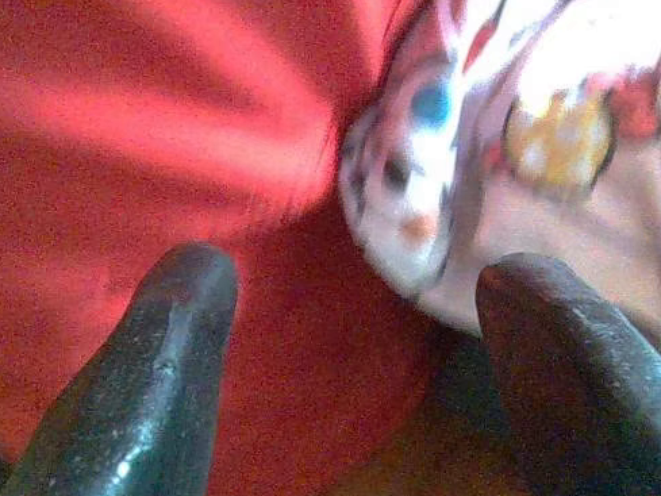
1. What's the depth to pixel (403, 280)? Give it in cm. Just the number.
35.5
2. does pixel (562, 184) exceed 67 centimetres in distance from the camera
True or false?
false
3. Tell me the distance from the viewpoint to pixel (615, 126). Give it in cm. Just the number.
30.2
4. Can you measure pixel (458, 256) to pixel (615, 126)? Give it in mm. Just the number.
114
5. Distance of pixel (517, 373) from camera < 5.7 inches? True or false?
true
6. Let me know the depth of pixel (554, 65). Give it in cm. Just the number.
31.8
